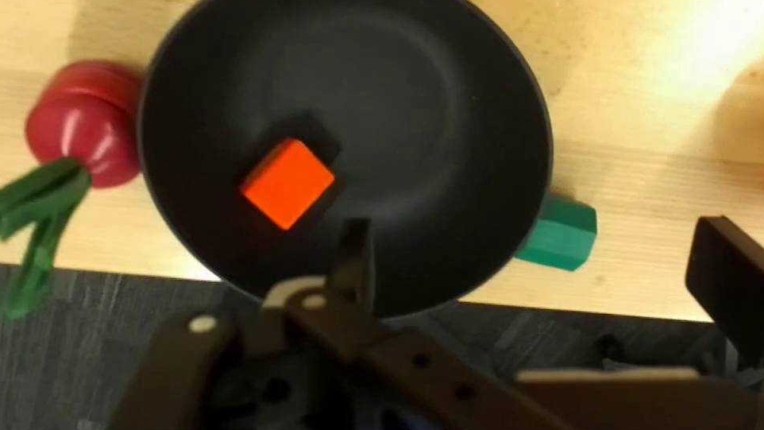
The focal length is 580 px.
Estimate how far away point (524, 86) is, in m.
0.234
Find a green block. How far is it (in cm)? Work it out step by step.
Location: (560, 234)
Edge pixels: (547, 266), (574, 199)
Size in the image = sqrt((574 - 547)^2 + (266 - 199)^2) = 72 px
Physical size ≈ 3.9 cm
Depth = focal length * physical size / size in the image = 580 * 3.9 / 72 = 31.4 cm
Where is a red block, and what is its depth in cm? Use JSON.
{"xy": [288, 183], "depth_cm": 28.5}
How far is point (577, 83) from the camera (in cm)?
29.6
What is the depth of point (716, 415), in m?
0.086
